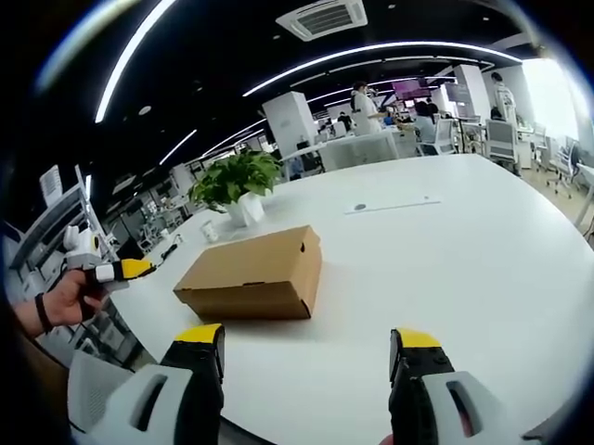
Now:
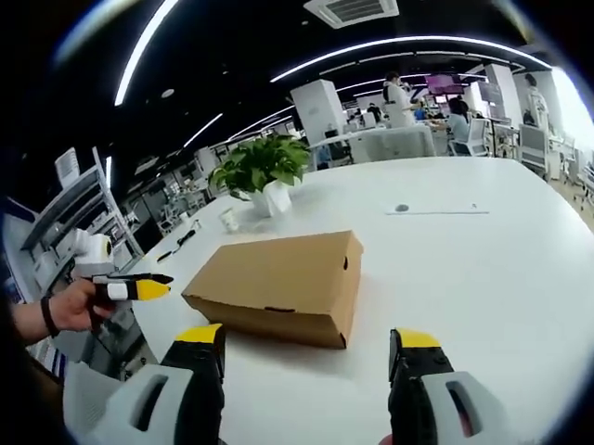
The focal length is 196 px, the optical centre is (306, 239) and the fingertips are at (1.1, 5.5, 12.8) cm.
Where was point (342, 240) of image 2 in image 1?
[301, 232]
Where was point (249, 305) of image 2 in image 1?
[230, 285]
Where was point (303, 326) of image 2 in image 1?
[271, 298]
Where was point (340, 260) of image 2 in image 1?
[297, 245]
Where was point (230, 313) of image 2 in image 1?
[215, 299]
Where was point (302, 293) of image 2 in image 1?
[269, 270]
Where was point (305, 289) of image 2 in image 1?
[272, 268]
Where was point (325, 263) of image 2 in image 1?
[286, 249]
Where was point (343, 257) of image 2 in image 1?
[300, 242]
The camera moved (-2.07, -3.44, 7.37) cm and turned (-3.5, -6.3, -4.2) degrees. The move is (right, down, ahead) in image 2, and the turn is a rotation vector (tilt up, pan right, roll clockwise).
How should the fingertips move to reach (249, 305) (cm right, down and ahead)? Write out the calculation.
In image 1: (230, 285)
Lens distortion: small
Without the rotation = (230, 285) rotated by (3.5, 6.3, 4.2) degrees = (252, 266)
Shift in y = 266 - 305 = -39 px
Pixels from centre = 266 - 239 = 27 px
Depth = (focal length * move down - pixels from centre * move ahead) / shift = (196 * (-3.44) - 27 * 7.37) / (-39) = (-674.24 - 198.99) / (-39) = -873.23 / (-39) = 22.4 cm
Right of the camera: about -7.0 cm
Down from the camera: about 8.2 cm
From the fingertips = (right, down, depth) - fingertips = (-7.0, 8.2, 22.4) - (1.1, 5.5, 12.8) = (-8.1, 2.7, 9.6) cm
Would the fingertips close on that exact spot? no
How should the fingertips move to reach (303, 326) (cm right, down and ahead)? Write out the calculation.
In image 1: (271, 298)
Lens distortion: too large to triangulate
Estimated depth: about 21.1 cm
Right of the camera: about -0.4 cm
Down from the camera: about 10.2 cm
From the fingertips = (right, down, depth) - fingertips = (-0.4, 10.2, 21.1) - (1.1, 5.5, 12.8) = (-1.5, 4.7, 8.3) cm
Would the fingertips close on that exact spot? no
